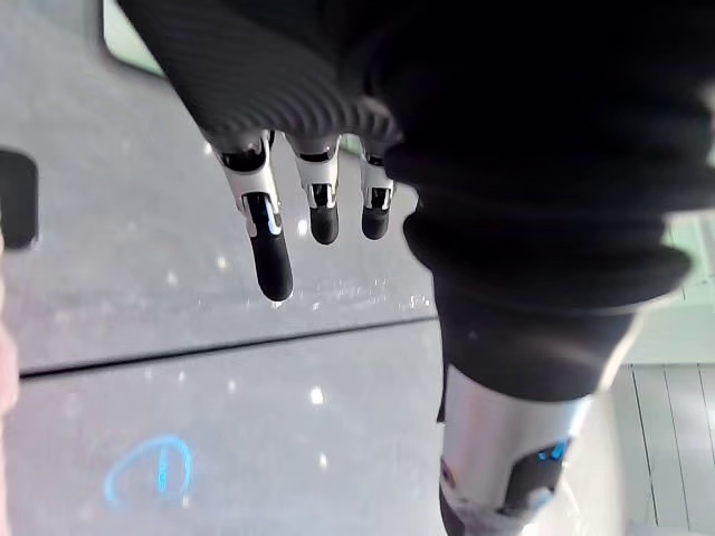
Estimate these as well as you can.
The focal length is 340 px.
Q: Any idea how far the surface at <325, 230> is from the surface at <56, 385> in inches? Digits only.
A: 5.7
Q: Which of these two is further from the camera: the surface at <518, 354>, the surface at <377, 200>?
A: surface at <377, 200>
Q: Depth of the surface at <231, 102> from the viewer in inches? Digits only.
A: 2.8
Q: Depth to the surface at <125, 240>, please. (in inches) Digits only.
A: 7.4
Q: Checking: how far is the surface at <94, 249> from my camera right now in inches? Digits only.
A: 6.9
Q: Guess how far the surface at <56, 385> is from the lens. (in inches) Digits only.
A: 6.1
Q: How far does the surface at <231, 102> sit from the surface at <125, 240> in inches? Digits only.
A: 6.1
